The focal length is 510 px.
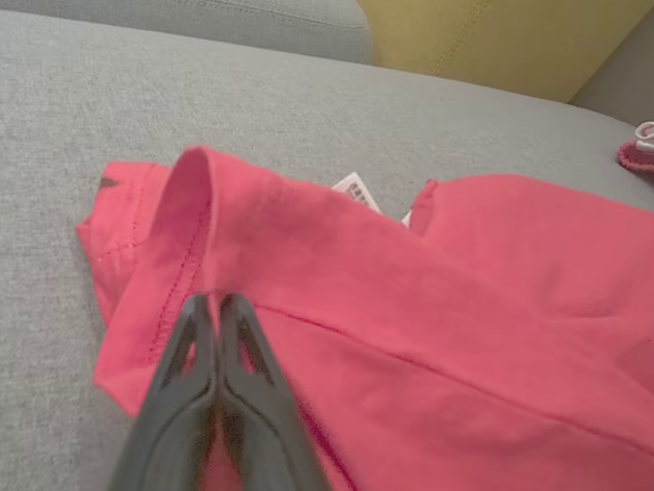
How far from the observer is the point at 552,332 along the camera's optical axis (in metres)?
0.15

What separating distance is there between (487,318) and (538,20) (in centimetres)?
62.8

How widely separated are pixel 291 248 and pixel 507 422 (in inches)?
2.61

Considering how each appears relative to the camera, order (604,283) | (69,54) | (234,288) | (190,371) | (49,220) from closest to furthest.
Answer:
(190,371)
(234,288)
(49,220)
(604,283)
(69,54)

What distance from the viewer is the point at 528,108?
1.647ft

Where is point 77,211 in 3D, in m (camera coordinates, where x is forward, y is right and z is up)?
(0.173, -0.090, 0.013)

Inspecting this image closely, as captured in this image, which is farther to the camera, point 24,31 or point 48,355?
point 24,31

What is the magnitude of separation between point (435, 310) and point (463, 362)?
0.047 feet

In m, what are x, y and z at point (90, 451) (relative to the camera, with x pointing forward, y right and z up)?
(0.122, -0.061, -0.055)

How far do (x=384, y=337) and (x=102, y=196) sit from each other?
98mm

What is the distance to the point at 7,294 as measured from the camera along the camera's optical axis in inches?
5.45

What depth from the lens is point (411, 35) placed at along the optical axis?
0.69 m

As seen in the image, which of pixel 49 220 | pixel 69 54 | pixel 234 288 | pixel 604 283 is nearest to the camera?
pixel 234 288

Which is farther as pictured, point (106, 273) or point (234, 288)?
point (106, 273)

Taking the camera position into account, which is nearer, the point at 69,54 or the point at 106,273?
the point at 106,273

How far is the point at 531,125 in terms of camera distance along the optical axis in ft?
1.50

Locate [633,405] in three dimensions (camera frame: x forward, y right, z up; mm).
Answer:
(151, 80, -43)

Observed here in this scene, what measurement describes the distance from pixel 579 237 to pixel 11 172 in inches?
8.56

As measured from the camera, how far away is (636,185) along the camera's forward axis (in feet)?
1.49

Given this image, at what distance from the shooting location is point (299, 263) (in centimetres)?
12.8

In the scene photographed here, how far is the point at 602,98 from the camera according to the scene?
832mm

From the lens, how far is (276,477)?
6.5 centimetres

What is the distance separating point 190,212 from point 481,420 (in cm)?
8.7
